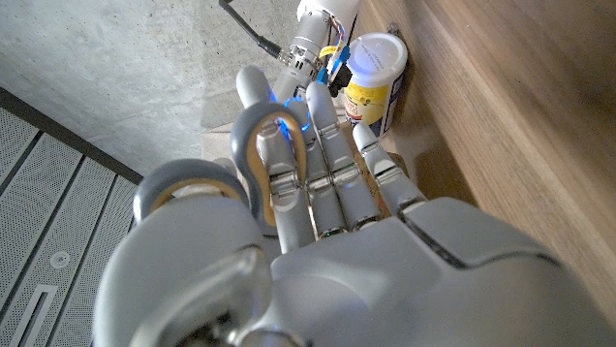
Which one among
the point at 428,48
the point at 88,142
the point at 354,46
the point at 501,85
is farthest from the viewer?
the point at 88,142

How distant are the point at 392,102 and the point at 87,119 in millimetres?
1542

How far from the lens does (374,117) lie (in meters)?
0.397

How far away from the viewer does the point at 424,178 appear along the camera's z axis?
1.279 feet

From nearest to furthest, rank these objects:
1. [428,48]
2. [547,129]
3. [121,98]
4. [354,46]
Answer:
[547,129]
[428,48]
[354,46]
[121,98]

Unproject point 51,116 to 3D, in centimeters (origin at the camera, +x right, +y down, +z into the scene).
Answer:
(-133.9, -27.1, 110.3)

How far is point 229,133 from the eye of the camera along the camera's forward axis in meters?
1.186

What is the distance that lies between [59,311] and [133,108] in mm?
969

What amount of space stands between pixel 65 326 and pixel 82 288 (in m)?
0.156

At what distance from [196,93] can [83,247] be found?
0.990 meters

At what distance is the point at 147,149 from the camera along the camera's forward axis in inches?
53.58

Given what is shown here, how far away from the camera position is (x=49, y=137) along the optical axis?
1.098m

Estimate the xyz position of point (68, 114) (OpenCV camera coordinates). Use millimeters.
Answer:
(-1253, -281, 1105)

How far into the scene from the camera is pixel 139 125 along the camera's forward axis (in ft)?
3.960

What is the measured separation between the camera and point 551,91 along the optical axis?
0.156 meters

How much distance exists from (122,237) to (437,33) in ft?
5.933

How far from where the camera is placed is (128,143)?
4.276 feet

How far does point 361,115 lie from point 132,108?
49.49 inches

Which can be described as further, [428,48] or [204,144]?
[204,144]

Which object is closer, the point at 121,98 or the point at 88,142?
the point at 121,98

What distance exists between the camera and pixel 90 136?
1.225 m

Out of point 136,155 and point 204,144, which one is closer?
point 204,144

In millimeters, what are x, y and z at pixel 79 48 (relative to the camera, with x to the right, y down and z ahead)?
(-936, -468, 874)
